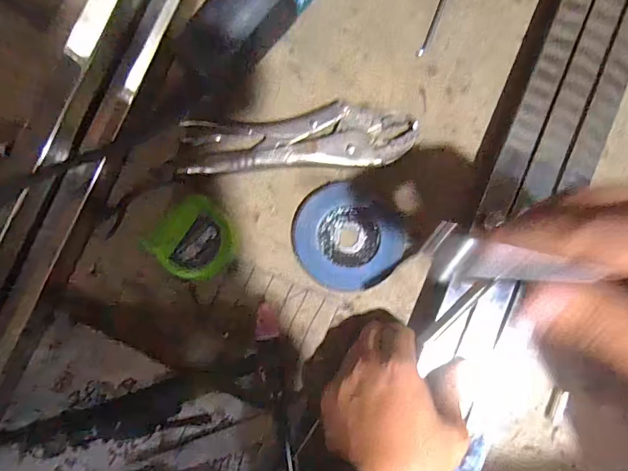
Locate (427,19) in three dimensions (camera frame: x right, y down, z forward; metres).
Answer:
(0.107, -0.204, 0.370)

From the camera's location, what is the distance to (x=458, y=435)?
10.45 inches

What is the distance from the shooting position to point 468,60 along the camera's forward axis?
366 mm

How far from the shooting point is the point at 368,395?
278 millimetres

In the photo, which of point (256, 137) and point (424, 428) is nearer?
point (424, 428)

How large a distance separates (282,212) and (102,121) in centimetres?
17.6

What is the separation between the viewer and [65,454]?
0.372 m

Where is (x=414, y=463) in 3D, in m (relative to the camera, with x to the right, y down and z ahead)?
(0.065, 0.145, 0.251)

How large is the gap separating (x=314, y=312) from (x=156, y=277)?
14.6 centimetres

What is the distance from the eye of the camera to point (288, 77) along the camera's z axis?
37.8 centimetres

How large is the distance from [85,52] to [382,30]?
0.255 metres

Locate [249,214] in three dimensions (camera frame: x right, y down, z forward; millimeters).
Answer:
(-57, -19, 372)

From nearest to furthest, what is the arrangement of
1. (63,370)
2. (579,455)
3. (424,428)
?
(424,428)
(579,455)
(63,370)

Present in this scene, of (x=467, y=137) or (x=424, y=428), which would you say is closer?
(x=424, y=428)

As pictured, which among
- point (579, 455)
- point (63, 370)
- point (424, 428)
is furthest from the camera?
point (63, 370)

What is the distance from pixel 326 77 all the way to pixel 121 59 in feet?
0.589

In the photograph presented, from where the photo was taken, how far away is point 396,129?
14.02 inches

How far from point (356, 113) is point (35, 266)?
1.007 ft

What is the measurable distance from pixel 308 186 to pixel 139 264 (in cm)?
16.8

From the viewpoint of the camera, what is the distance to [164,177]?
37.6 centimetres

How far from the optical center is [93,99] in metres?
0.363

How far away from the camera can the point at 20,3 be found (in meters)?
0.363
